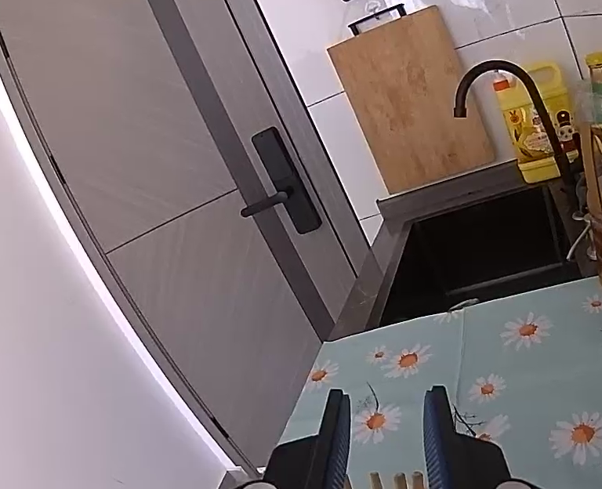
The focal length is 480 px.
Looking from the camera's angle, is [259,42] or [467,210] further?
[259,42]

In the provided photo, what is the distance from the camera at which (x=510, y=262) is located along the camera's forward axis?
98.2cm

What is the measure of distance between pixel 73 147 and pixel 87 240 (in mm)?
323

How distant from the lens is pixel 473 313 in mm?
606

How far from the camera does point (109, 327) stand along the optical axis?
5.290 feet

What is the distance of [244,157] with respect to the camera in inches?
48.14

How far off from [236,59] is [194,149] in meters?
0.277

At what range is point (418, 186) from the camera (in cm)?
105.8

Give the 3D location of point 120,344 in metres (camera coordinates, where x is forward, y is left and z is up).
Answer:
(1.630, 0.661, -0.342)

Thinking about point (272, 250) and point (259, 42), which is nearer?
point (259, 42)

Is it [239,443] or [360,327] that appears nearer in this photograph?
[360,327]

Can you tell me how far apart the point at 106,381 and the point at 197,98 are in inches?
38.73

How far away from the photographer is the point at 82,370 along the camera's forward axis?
146.7 centimetres

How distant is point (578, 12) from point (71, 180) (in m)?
1.458

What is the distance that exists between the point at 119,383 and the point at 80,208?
61.1 cm

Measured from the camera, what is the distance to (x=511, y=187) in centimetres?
94.7

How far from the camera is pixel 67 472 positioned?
1270mm

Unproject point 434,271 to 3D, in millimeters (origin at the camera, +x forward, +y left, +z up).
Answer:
(1043, -296, -59)

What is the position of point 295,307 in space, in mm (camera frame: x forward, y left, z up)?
(1382, 16, -180)

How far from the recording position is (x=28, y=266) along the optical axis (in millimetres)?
1398

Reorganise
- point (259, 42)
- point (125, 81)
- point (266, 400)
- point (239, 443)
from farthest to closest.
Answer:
point (239, 443), point (266, 400), point (125, 81), point (259, 42)

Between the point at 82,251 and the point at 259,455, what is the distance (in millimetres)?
1023

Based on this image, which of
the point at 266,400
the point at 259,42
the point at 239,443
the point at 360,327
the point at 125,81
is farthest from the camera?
the point at 239,443
